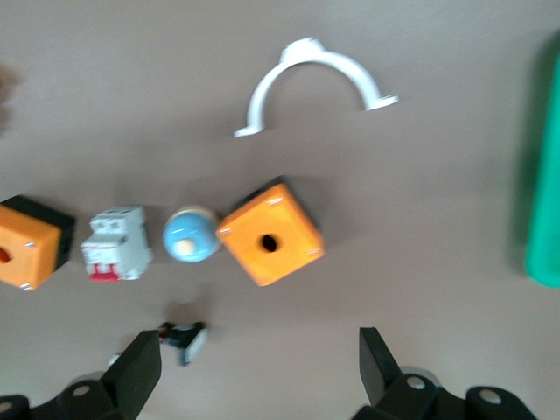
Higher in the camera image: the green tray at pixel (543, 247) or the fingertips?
The green tray at pixel (543, 247)
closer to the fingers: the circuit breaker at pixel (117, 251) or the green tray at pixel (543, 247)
The circuit breaker
